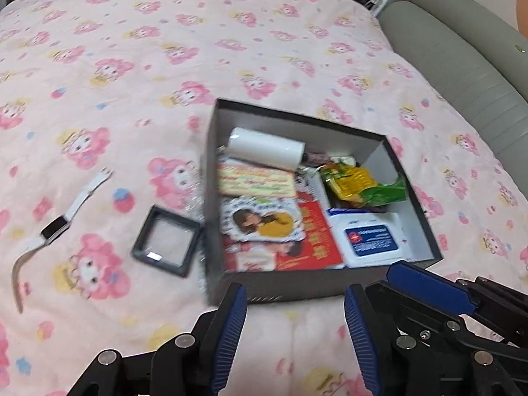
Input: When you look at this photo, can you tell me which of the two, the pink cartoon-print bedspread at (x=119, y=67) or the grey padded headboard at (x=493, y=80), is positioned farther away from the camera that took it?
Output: The grey padded headboard.
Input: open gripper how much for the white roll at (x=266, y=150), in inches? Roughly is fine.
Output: 2 in.
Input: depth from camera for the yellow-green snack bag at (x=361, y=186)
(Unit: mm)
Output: 373 mm.
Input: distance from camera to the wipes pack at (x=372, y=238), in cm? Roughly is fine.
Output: 35 cm.
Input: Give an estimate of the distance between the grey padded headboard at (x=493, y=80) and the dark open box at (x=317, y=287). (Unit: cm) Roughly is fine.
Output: 97 cm.
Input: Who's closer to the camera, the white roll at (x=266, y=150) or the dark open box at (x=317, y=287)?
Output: The dark open box.
